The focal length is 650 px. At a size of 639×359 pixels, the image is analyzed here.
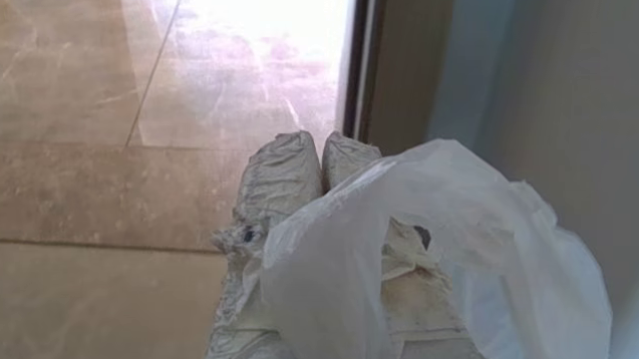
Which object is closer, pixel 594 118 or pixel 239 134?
pixel 594 118

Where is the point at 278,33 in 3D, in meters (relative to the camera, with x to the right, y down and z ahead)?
(-0.101, -0.338, 1.515)

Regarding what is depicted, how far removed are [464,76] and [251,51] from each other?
743mm

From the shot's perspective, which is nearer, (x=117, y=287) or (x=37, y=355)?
(x=37, y=355)

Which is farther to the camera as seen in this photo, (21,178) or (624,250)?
(21,178)

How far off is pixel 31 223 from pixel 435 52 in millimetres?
679

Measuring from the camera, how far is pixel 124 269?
0.956 metres

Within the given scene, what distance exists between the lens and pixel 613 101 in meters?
0.513

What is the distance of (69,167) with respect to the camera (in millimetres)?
1118

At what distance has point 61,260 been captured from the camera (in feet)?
3.152

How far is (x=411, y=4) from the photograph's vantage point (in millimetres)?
731

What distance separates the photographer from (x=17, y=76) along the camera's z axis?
132.5cm

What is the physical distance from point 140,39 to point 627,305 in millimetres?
1240

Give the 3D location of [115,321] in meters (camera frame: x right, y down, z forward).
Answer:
(-0.287, 0.199, 0.886)

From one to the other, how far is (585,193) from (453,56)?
0.282 meters

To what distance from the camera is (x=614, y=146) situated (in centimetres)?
51.0

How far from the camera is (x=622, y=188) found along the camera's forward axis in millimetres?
494
